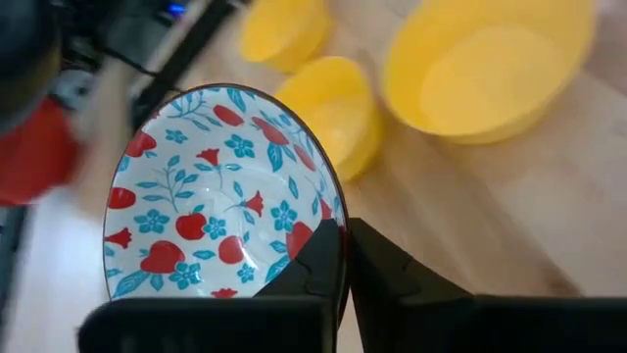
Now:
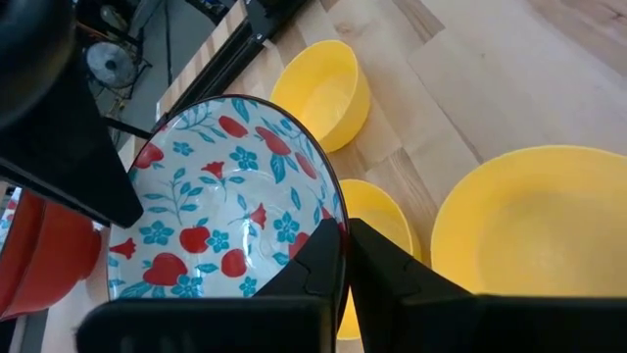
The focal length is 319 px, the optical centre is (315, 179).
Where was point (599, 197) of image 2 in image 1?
[510, 30]
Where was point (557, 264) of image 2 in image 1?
[486, 88]
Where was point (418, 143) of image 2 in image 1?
[372, 41]
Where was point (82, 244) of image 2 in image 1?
[67, 142]
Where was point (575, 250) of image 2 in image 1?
[498, 74]
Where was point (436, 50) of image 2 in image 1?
out of view
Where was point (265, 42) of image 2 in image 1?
[235, 5]
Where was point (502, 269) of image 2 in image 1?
[445, 108]
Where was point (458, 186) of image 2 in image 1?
[400, 33]
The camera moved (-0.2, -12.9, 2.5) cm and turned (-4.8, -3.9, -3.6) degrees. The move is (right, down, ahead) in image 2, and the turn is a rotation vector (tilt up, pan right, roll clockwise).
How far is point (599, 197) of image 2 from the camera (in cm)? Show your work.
Match in image 1: (510, 30)
Lens distortion: small
Corrected for the turn = (510, 30) rotated by (4.8, 3.9, 3.6) degrees = (562, 2)
Disparity in y = 2 - 197 = -195 px
Pixels from centre = 2 - 179 = -177 px
Depth = (focal length * move down - pixels from centre * move ahead) / disparity = (319 * (-12.9) - (-177) * 2.5) / (-195) = (-4115.1 - (-442.5)) / (-195) = -3672.6 / (-195) = 18.8 cm
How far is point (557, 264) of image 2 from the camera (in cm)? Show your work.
Match in image 1: (486, 88)
Lens distortion: small
Corrected for the turn = (486, 88) rotated by (4.8, 3.9, 3.6) degrees = (527, 66)
Disparity in y = 66 - 264 = -198 px
Pixels from centre = 66 - 179 = -113 px
Depth = (focal length * move down - pixels from centre * move ahead) / disparity = (319 * (-12.9) - (-113) * 2.5) / (-198) = (-4115.1 - (-282.5)) / (-198) = -3832.6 / (-198) = 19.4 cm
